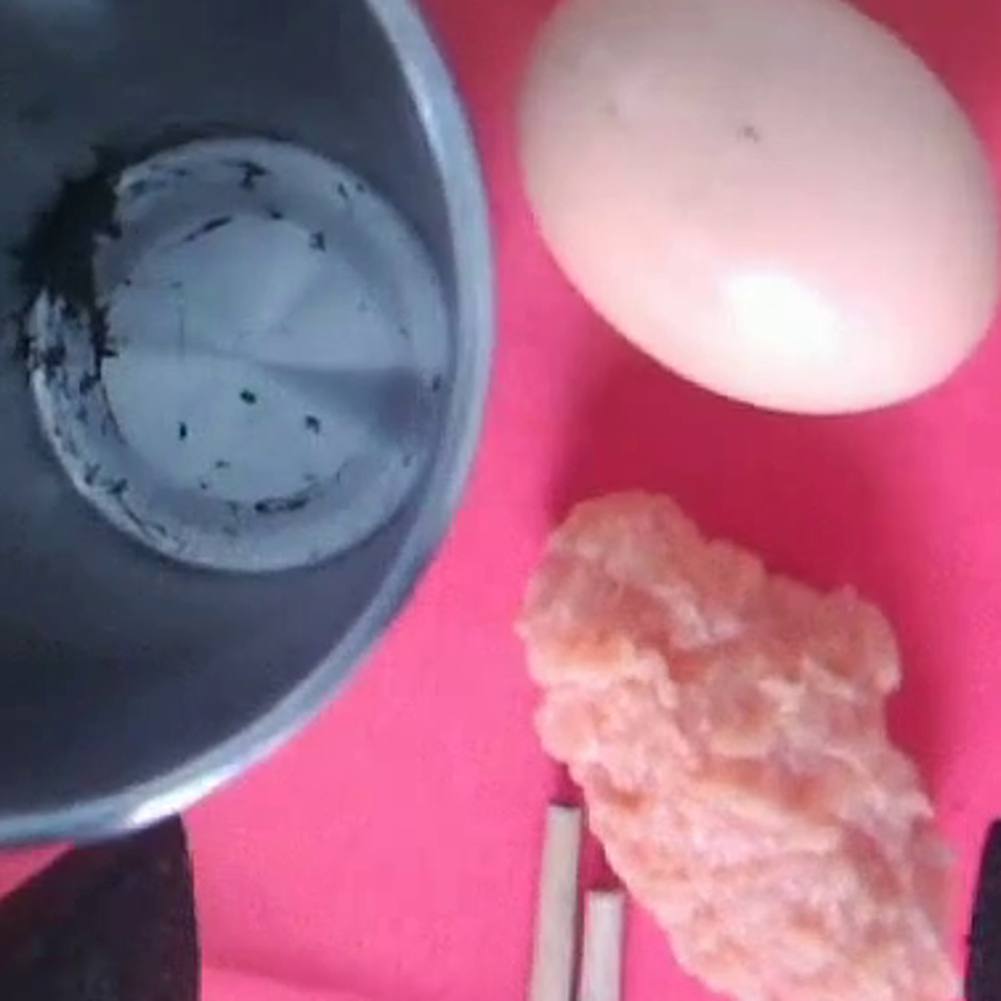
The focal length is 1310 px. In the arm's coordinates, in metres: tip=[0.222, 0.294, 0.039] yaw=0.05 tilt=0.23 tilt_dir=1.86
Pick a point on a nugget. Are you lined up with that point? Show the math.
Nugget: pixel (739, 768)
Going straight down, the gripper lands at: (604, 794)
Error right in the picture ≈ 0.015 m
Error up in the picture ≈ 0.005 m
Picture right, in the arm's axes = (cos(yaw), sin(yaw)) = (cos(0.05), sin(0.05)) = (0.999, 0.050)
Picture up, in the arm's axes = (-sin(yaw), cos(yaw)) = (-0.050, 0.999)
Move = error right × picture right + error up × picture up = 0.015 × (0.999, 0.050) + 0.005 × (-0.050, 0.999) = (0.015, 0.006) m
Target = tip + move = (0.222, 0.294) + (0.015, 0.006) = (0.237, 0.300) m
Distance to move = √(0.015² + 0.006²) = 0.016 m
Lined up (within 0.02 m)? 0.016 < 0.02, so yes
